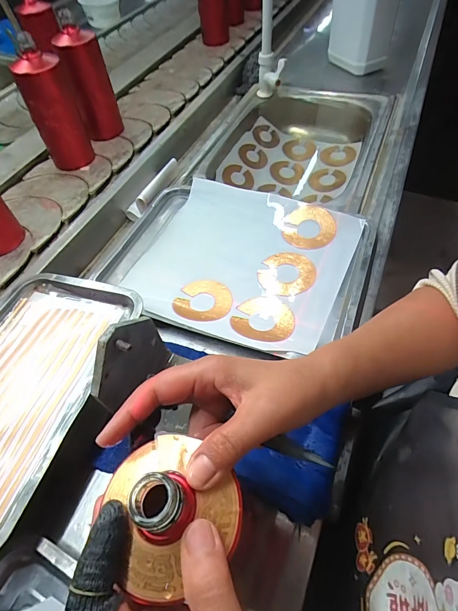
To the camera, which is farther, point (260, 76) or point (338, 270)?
point (260, 76)

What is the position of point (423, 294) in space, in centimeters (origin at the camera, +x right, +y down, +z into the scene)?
(19.0, -1.1, 34.1)

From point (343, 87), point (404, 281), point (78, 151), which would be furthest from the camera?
point (404, 281)

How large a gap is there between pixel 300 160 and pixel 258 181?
0.113m

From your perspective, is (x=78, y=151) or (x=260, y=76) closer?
(x=78, y=151)

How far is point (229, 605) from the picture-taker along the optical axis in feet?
0.523

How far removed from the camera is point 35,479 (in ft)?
1.059

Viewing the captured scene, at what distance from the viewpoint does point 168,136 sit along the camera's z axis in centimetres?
72.7

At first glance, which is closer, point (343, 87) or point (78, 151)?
point (78, 151)

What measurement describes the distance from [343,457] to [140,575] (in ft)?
0.760

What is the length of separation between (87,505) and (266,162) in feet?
2.306

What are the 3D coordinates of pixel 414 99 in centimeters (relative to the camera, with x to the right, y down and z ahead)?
(42.7, -47.6, 80.7)

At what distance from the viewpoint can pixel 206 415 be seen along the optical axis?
250 mm

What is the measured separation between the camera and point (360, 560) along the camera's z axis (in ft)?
0.967

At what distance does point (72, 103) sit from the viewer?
0.671 m

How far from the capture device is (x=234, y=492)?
199mm

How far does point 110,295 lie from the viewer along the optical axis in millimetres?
454

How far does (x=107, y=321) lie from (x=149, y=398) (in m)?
0.246

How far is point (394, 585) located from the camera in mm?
263

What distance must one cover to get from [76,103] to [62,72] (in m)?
0.064

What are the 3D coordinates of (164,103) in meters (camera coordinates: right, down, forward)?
(-0.160, -0.497, 0.859)

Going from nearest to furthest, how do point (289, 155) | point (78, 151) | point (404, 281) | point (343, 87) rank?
1. point (78, 151)
2. point (289, 155)
3. point (343, 87)
4. point (404, 281)

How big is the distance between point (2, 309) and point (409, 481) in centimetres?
51.0
